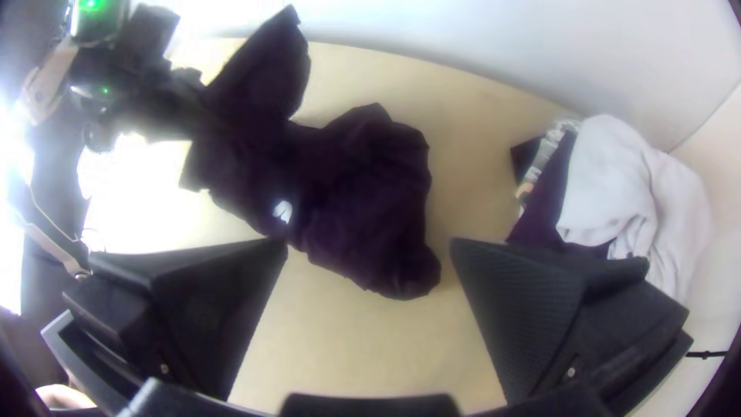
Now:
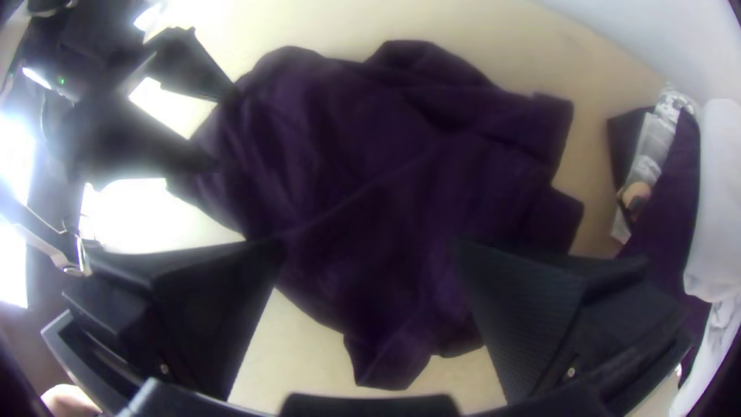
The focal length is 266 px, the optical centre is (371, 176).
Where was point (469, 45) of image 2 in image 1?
[414, 107]
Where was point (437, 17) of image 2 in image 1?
[394, 87]
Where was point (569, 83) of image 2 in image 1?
[483, 127]
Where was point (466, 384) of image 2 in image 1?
[424, 331]
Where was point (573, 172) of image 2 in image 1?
[483, 184]
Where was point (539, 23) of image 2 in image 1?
[466, 86]
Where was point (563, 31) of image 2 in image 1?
[484, 89]
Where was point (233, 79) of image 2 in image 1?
hidden
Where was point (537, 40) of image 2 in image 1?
[462, 99]
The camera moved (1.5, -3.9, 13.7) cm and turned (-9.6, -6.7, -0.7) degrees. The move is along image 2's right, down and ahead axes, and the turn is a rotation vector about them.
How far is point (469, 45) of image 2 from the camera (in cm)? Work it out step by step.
In image 1: (414, 107)
Lens distortion: too large to triangulate
Estimated depth: about 23.2 cm
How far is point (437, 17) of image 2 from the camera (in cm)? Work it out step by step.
In image 1: (394, 87)
Lens distortion: too large to triangulate
Estimated depth: about 24.7 cm
